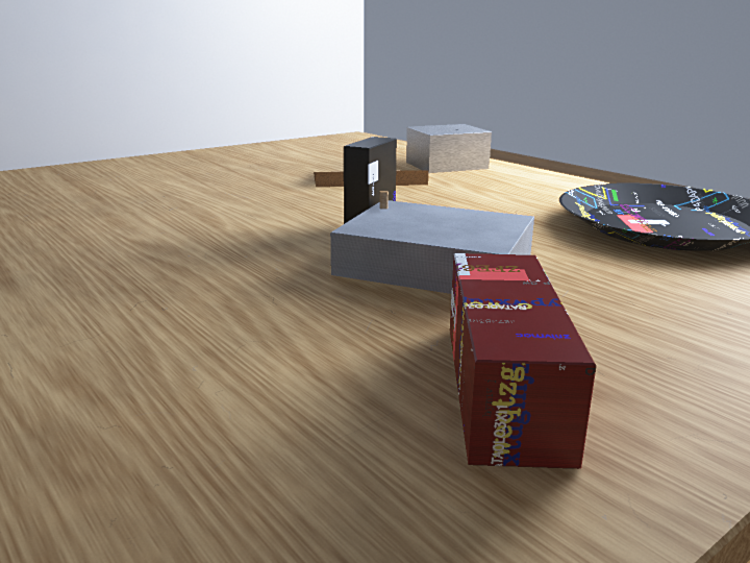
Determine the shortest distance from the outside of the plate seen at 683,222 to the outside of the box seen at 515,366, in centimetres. approx. 19.2 cm
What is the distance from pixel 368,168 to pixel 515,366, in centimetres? approx. 32.0 cm
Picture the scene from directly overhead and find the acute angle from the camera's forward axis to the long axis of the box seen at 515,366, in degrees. approx. 2 degrees
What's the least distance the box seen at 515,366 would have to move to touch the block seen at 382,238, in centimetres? approx. 4.9 cm
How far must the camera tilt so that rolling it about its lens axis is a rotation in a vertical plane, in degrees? approx. 21 degrees
